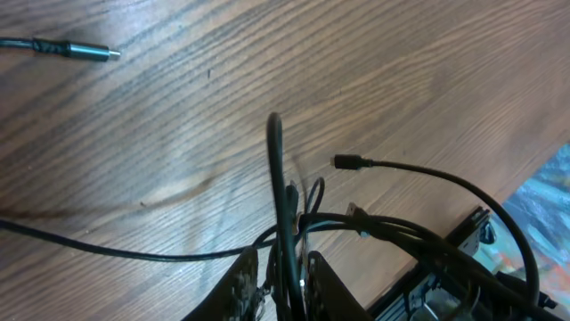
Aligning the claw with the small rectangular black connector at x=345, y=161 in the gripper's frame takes 7 cm to the right and 7 cm down.
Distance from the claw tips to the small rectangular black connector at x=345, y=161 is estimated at 25 cm.
